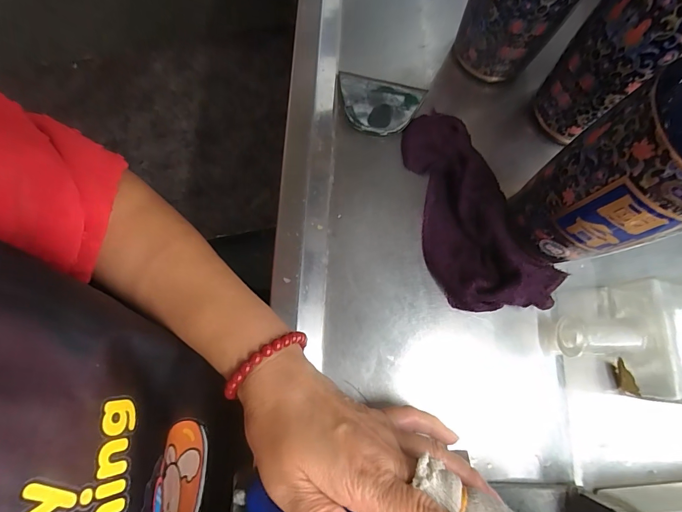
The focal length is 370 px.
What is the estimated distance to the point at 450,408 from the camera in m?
0.293

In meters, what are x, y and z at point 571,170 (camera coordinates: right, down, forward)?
(0.147, -0.054, 0.239)

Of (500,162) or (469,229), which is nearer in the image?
(469,229)

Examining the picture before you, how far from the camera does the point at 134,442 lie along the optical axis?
0.204 metres

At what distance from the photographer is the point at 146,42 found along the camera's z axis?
3.340ft

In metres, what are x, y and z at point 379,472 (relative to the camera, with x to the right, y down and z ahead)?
(0.020, 0.112, 0.196)

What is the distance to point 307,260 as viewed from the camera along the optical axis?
1.003 feet

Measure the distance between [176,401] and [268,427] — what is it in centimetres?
9.8

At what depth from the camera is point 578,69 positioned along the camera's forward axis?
293 millimetres

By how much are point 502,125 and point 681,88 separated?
197mm

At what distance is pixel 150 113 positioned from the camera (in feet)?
3.262

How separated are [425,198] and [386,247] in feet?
0.184

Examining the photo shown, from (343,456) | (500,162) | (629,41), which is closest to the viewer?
(343,456)

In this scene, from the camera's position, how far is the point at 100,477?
18.3 cm

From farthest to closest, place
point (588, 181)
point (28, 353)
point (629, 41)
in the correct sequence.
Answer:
point (629, 41) > point (588, 181) > point (28, 353)

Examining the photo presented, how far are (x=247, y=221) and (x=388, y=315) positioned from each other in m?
0.705

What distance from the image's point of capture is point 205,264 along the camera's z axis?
26.3cm

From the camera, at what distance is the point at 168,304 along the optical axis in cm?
24.5

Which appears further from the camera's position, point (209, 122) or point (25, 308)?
point (209, 122)

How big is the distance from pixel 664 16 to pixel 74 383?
389 millimetres

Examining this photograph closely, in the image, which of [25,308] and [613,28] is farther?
[613,28]

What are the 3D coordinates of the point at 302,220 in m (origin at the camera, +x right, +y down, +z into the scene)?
(-0.033, -0.030, 0.315)

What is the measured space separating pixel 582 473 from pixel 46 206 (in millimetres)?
403
